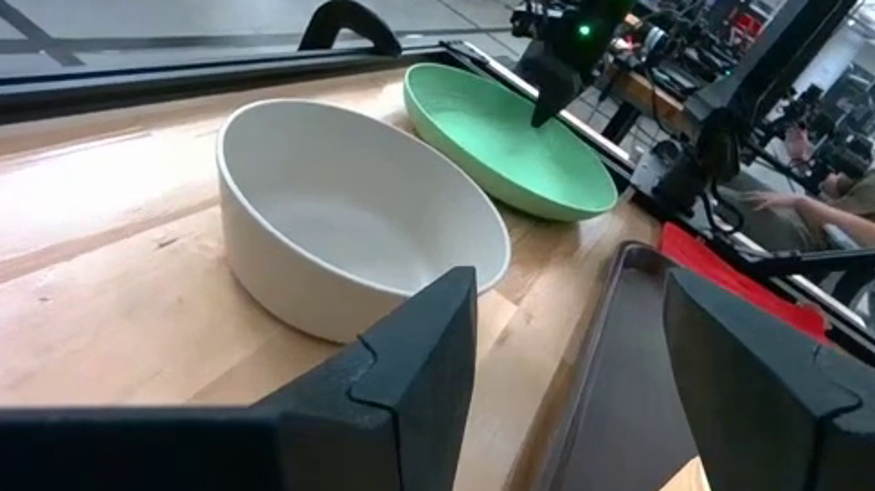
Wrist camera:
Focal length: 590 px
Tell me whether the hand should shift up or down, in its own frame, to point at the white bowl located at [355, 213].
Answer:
Go down.
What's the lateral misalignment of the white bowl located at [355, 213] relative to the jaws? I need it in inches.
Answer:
Should be 5.0 in left.
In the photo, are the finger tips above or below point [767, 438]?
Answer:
In the photo, the finger tips are above point [767, 438].
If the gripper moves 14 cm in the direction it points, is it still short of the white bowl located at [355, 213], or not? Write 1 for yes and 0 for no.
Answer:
1
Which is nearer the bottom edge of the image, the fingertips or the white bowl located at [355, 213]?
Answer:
The fingertips are closer to the bottom edge than the white bowl located at [355, 213].
